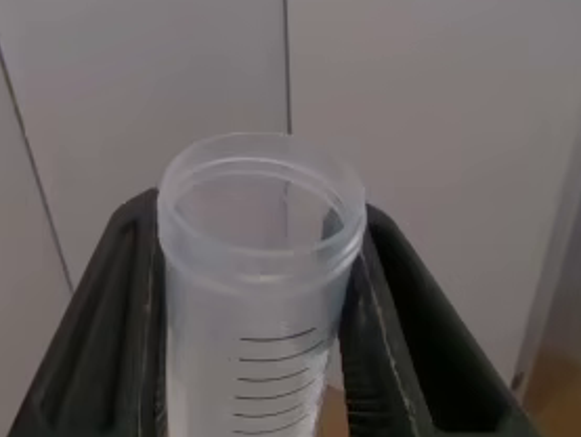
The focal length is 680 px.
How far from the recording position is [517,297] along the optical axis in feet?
3.543

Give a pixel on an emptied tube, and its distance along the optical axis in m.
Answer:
(244, 351), 0.106 m

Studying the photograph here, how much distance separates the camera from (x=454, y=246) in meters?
1.081

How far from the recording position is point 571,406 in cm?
139.1

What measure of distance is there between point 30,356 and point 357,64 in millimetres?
708

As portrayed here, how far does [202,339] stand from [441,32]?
0.859 metres

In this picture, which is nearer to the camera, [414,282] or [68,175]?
[414,282]

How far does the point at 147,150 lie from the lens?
1.015 metres

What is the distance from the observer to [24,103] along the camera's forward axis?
886 mm

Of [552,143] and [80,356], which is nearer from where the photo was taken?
[80,356]

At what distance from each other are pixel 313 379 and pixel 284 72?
0.953 metres

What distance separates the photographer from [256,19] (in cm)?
97.0

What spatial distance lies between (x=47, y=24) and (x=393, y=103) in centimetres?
48.4

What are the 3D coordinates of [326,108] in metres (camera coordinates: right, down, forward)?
(0.049, -0.164, 1.045)

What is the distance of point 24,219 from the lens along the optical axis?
0.975 meters

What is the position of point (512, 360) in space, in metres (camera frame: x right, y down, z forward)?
(0.353, 0.231, 1.158)

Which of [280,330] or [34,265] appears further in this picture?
[34,265]

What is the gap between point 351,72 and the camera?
99.2 cm
